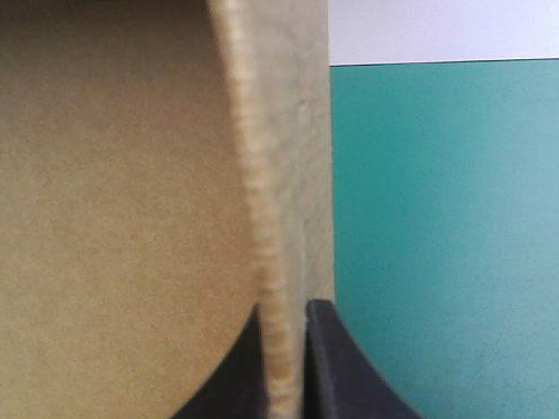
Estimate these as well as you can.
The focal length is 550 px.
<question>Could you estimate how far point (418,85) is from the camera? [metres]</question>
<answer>It's 0.601 m away.</answer>
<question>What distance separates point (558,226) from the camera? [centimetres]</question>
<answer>Approximately 46.1 cm.</answer>
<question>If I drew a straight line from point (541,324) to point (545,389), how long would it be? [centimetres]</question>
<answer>I'd say 4.9 cm.</answer>
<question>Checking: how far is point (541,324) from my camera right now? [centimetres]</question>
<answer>About 42.9 cm from the camera.</answer>
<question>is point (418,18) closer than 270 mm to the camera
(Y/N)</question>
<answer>N</answer>
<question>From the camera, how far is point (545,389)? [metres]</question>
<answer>Maybe 0.406 m.</answer>
